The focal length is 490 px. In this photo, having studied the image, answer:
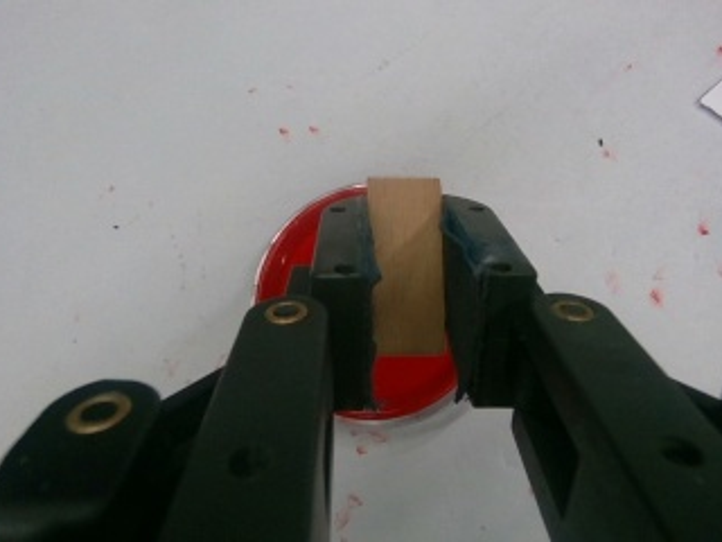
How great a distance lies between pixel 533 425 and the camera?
79mm

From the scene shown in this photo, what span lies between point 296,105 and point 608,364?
0.162 meters

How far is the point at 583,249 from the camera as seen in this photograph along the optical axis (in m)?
0.166

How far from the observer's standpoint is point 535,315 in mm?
78

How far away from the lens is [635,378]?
63mm

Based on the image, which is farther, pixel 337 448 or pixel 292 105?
pixel 292 105

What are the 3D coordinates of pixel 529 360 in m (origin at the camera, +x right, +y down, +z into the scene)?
(0.028, 0.015, 0.080)

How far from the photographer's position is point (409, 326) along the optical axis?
106 mm

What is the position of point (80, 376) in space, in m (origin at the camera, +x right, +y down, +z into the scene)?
(-0.100, 0.038, 0.178)

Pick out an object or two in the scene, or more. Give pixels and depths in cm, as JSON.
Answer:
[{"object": "small wooden block", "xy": [404, 265], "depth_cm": 10.7}]

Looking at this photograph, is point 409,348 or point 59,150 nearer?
point 409,348

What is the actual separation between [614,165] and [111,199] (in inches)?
7.50

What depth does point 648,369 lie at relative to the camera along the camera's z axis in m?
0.064

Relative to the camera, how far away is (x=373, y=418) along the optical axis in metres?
0.148

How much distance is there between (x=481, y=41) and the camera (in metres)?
0.192

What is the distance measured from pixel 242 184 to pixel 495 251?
12.6cm

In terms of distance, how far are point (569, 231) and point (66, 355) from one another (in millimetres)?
186
